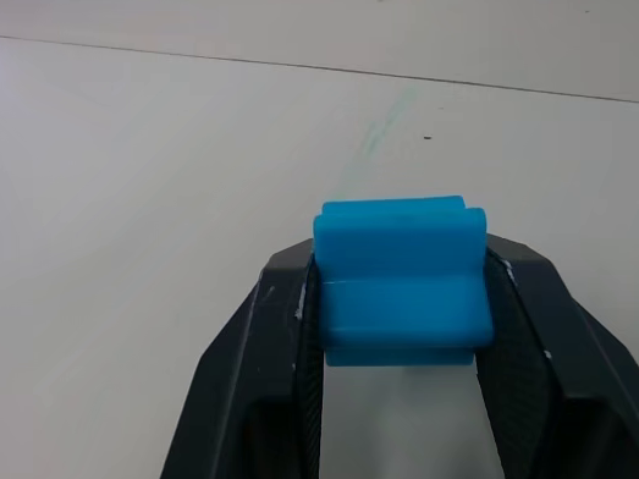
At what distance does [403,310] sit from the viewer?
0.08m

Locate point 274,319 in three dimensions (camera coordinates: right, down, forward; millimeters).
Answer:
(-6, 11, 68)

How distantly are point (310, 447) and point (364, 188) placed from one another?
0.325 feet

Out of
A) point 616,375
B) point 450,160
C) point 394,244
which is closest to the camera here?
point 616,375

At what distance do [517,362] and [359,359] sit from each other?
0.091ft

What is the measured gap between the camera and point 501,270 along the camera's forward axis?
7.3 centimetres

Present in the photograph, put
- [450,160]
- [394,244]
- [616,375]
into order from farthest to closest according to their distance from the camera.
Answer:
[450,160] > [394,244] > [616,375]

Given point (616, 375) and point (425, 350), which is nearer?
point (616, 375)

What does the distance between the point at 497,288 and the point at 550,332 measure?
0.01m

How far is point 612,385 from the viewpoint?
0.06 m

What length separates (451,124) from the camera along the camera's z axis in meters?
0.17

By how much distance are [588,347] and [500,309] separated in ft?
0.05

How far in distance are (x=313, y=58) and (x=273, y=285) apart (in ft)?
0.55

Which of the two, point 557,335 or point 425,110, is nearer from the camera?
point 557,335

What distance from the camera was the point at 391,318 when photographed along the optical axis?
0.08 metres

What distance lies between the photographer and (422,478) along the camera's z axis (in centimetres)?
9.1

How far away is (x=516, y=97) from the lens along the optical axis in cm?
17.0

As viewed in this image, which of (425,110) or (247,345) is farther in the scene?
(425,110)

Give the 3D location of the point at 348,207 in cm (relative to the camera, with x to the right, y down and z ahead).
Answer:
(0.5, -0.6, 8.5)

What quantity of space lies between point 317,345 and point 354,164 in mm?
96

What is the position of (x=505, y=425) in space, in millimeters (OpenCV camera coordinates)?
(29, 29, 73)

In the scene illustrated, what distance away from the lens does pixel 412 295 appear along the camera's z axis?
8.1 cm

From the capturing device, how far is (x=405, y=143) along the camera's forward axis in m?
0.17
